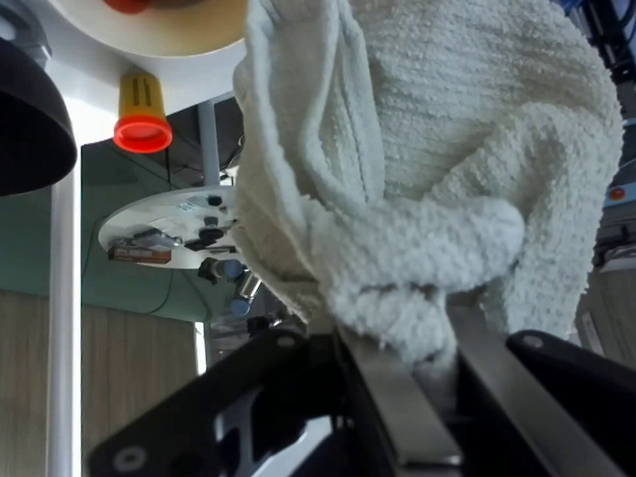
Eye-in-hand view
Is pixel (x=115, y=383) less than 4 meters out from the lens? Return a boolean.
True

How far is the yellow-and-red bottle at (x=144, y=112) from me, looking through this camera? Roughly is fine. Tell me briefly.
The yellow-and-red bottle at (x=144, y=112) is at a depth of 0.4 meters.

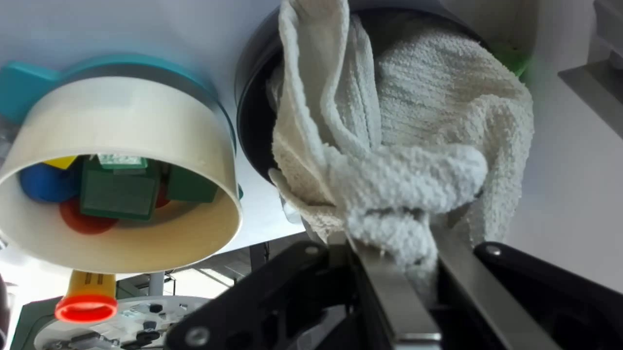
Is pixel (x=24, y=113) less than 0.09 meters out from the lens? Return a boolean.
False

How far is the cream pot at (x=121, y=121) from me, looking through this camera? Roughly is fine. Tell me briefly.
The cream pot at (x=121, y=121) is at a depth of 0.2 meters.

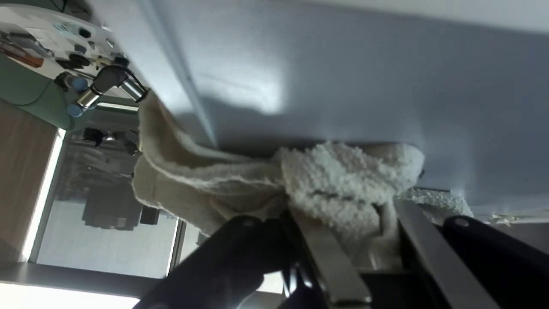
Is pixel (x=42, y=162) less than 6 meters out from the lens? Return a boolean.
True

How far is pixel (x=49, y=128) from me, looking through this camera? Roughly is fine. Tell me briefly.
Pixel (x=49, y=128) is at a depth of 3.2 meters.

